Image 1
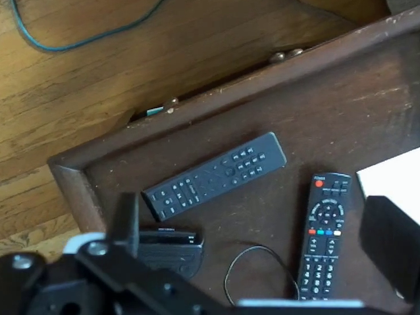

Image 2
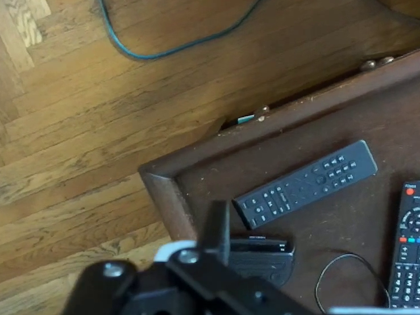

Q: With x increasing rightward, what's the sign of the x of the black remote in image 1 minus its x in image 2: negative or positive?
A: negative
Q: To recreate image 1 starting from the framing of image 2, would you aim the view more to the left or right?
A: right
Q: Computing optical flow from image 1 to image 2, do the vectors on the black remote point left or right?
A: right
